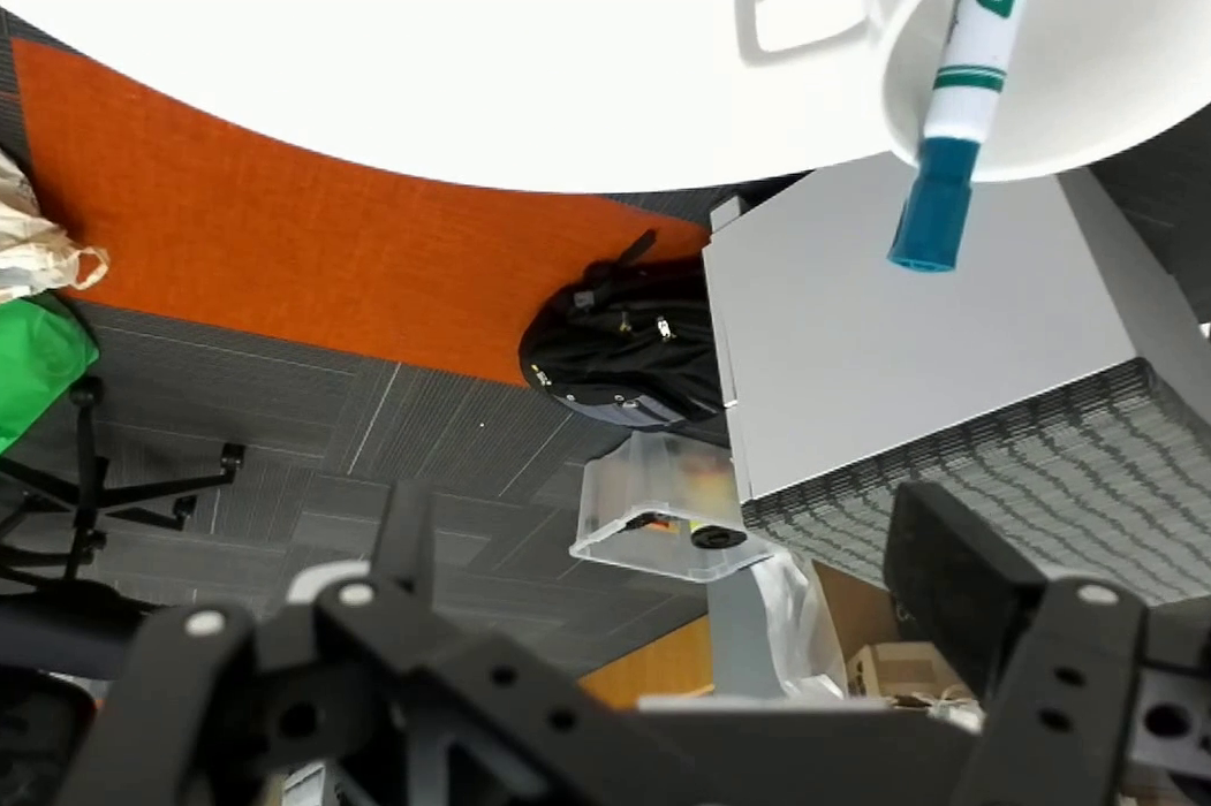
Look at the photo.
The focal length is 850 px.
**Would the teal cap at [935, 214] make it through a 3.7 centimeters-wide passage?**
Yes

